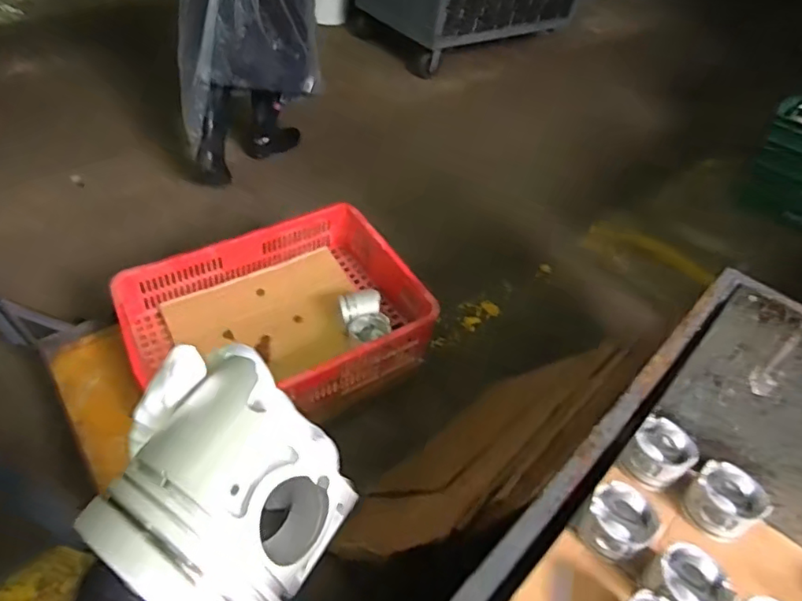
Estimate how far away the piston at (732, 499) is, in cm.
85.6
